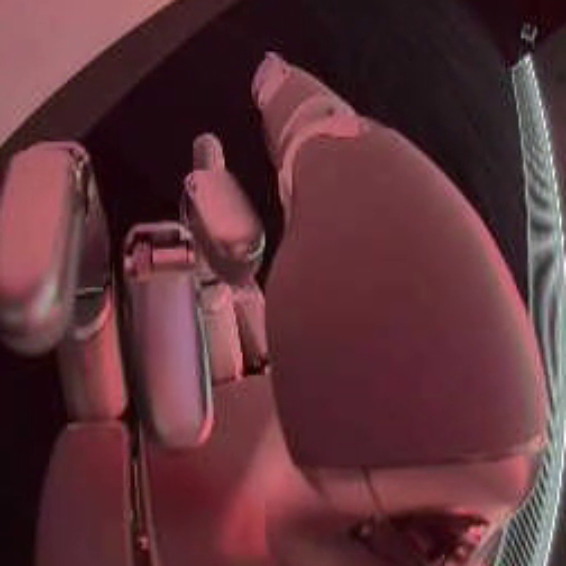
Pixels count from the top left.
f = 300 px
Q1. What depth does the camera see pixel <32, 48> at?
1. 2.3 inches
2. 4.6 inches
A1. 2.

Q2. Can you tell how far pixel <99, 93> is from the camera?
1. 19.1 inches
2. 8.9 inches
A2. 2.

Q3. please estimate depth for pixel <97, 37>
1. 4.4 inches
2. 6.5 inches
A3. 2.

